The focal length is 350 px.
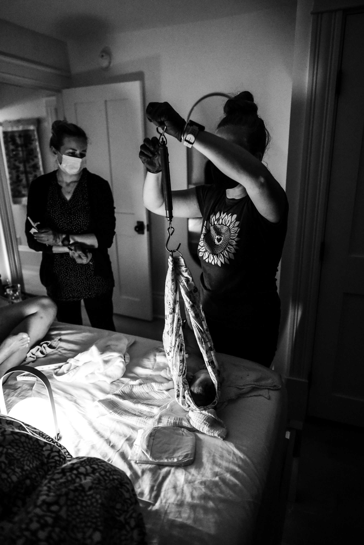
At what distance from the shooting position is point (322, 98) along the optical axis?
1598 mm

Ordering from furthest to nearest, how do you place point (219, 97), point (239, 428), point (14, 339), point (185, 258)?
point (185, 258) → point (219, 97) → point (14, 339) → point (239, 428)

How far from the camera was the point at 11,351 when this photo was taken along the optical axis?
1459mm

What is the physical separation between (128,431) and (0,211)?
2857mm

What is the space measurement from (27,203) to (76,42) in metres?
1.77

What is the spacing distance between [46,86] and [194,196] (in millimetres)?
2219

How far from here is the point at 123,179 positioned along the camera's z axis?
302 centimetres

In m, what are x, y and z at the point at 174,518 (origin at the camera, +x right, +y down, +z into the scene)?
(-0.02, 0.54, 0.78)

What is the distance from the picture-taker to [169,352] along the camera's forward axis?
3.71 feet

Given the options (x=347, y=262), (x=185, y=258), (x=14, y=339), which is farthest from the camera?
(x=185, y=258)

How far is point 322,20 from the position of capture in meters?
1.52

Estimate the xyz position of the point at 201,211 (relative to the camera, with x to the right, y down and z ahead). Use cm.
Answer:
(8, -25, 145)

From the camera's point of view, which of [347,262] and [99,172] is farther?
[99,172]

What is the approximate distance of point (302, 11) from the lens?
157 centimetres

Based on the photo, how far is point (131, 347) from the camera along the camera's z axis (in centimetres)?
156

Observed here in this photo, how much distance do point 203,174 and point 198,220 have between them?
35 centimetres

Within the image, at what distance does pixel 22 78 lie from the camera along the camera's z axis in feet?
8.73

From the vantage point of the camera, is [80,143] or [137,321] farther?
[137,321]

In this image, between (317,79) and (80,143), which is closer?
(317,79)

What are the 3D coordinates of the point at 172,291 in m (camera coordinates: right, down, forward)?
(-0.03, 0.06, 1.10)

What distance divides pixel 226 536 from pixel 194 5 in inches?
103

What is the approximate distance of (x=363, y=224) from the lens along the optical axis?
5.58 ft

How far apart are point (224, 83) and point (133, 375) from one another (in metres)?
2.13
